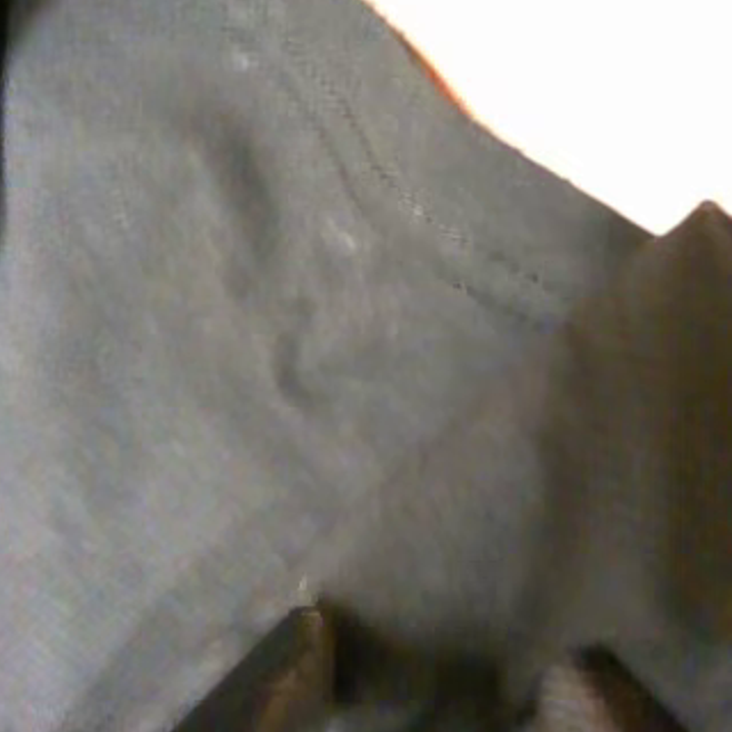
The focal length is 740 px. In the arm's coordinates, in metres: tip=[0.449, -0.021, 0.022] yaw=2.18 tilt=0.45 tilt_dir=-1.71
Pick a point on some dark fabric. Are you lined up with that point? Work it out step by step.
Dark fabric: pixel (202, 277)
Where the gripper would land: (465, 597)
Error right in the picture ≈ -0.055 m
Error up in the picture ≈ 0.047 m
Picture right, in the arm's axes = (cos(yaw), sin(yaw)) = (cos(2.18), sin(2.18)) = (-0.572, 0.820)
Picture up, in the arm's axes = (-sin(yaw), cos(yaw)) = (-0.820, -0.572)
Move = error right × picture right + error up × picture up = -0.055 × (-0.572, 0.820) + 0.047 × (-0.820, -0.572) = (-0.007, -0.072) m
Goal = tip + move = (0.449, -0.021) + (-0.007, -0.072) = (0.442, -0.093) m
Distance to move = √((-0.007)² + (-0.072)²) = 0.072 m
Lined up (within 0.02 m)? 0.072 ≥ 0.02, so no
